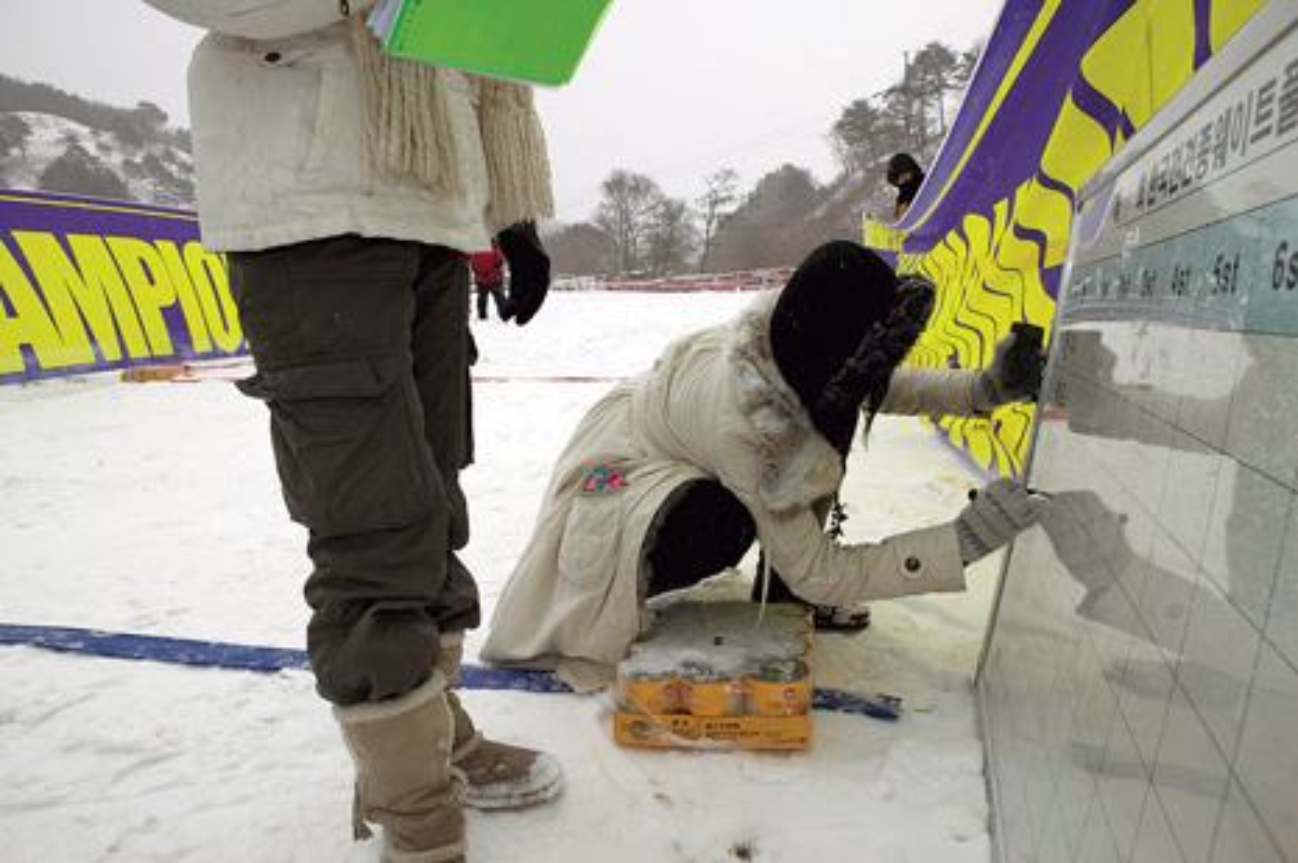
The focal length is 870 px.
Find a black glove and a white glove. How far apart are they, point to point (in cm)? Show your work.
Black glove: pixel (523, 272), depth ≈ 148.1 cm
White glove: pixel (995, 518), depth ≈ 135.6 cm
Difference across the image ≈ 85.5 cm
Depth difference = 148.1 - 135.6 = 12.5 cm
Distance = √(difference across the image² + depth difference²) = √(85.5² + 12.5²) = 86.4 cm
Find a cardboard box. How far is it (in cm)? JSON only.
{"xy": [718, 680], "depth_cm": 148.7}
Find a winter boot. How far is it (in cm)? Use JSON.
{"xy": [495, 758], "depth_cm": 137.7}
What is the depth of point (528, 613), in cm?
172.9
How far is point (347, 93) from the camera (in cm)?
104.4
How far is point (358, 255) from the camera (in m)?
1.060
